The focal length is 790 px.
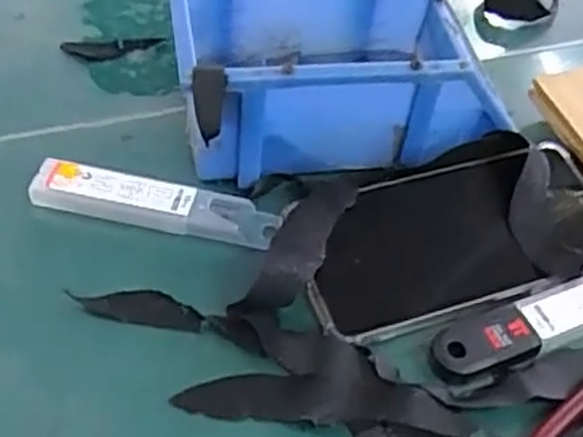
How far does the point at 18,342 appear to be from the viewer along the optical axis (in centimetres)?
35.9

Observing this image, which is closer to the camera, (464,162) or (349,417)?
(349,417)

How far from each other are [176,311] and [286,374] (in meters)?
0.059

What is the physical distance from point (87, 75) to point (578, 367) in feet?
1.053

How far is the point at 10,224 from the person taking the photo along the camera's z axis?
1.321ft

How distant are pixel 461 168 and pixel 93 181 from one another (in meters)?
0.193

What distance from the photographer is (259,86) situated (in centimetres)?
37.3

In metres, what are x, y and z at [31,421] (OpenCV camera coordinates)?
(-0.107, 0.084, 0.329)

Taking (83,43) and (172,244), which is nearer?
(172,244)

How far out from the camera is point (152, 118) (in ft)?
1.497

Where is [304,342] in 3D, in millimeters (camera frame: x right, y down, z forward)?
(6, 56, 359)

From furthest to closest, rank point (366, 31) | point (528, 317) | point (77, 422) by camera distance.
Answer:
1. point (366, 31)
2. point (528, 317)
3. point (77, 422)

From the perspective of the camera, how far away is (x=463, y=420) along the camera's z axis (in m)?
0.336

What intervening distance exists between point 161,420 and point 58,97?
0.717ft

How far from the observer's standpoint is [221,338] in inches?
14.21

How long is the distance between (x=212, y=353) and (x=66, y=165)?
0.425 ft

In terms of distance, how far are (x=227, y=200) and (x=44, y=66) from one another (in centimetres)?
16.1

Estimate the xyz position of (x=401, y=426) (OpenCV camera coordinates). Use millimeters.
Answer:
(46, 86, 328)

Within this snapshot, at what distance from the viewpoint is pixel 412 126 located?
1.357 ft

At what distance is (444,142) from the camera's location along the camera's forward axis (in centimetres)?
42.9

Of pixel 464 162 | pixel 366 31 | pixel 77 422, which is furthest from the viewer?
pixel 366 31

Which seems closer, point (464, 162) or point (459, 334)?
point (459, 334)

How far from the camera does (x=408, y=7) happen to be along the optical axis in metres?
0.481
